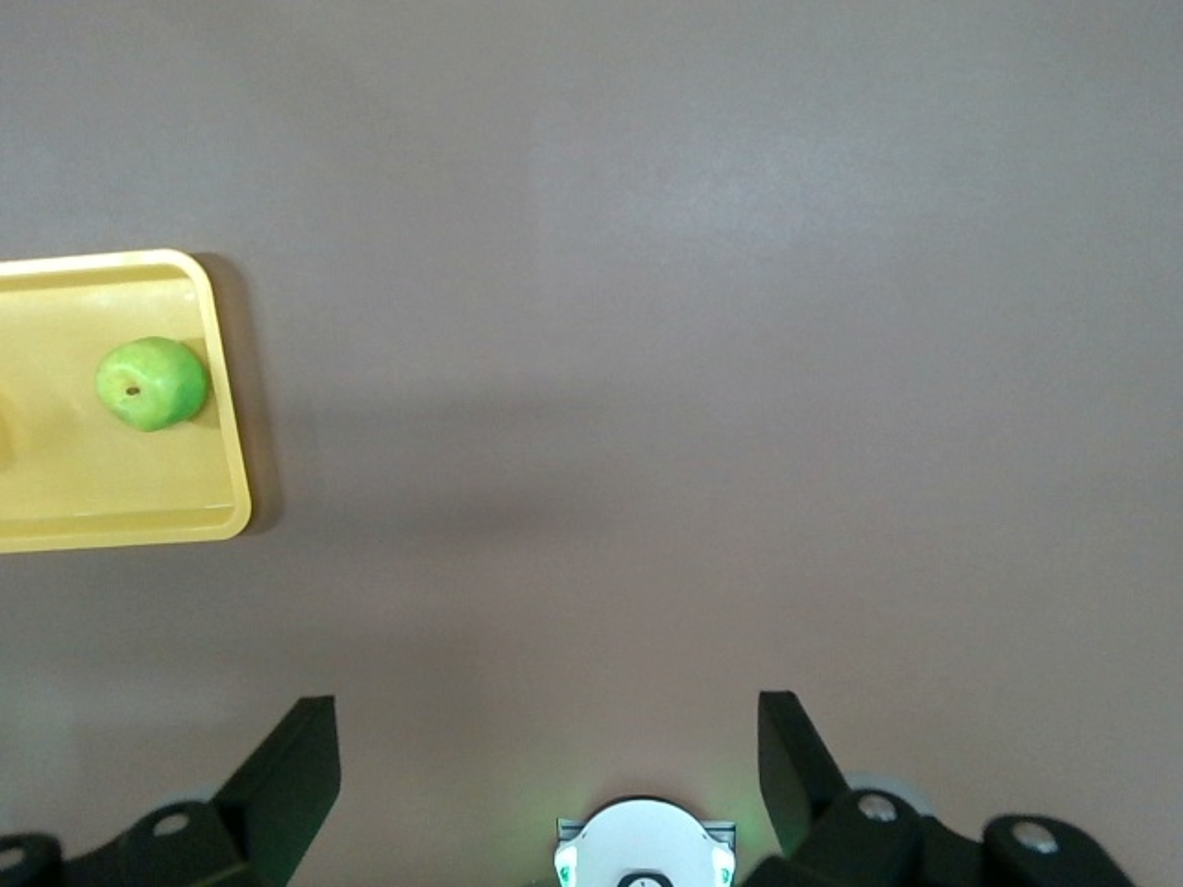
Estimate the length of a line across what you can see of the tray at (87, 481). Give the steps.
True span: about 26.9 cm
Edges: (109, 254), (126, 544)
Span in the image = sqrt((126 - 109)^2 + (544 - 254)^2) = 290 px
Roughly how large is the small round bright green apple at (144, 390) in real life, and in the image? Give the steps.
True span: about 8.1 cm
Edges: (118, 417), (187, 348)
Span in the image = sqrt((187 - 118)^2 + (417 - 348)^2) = 98 px
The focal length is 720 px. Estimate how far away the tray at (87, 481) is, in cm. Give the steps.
Depth = focal length * true span / span in the image = 720 * 26.9 / 290 = 66.8 cm
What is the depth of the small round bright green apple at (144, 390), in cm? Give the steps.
Depth = focal length * true span / span in the image = 720 * 8.1 / 98 = 59.5 cm
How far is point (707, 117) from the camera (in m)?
0.588
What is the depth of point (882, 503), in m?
0.657
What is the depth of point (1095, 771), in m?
0.709
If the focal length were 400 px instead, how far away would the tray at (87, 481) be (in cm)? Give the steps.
Depth = focal length * true span / span in the image = 400 * 26.9 / 290 = 37.1 cm
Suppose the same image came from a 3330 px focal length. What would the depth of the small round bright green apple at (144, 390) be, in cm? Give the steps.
Depth = focal length * true span / span in the image = 3330 * 8.1 / 98 = 275.2 cm
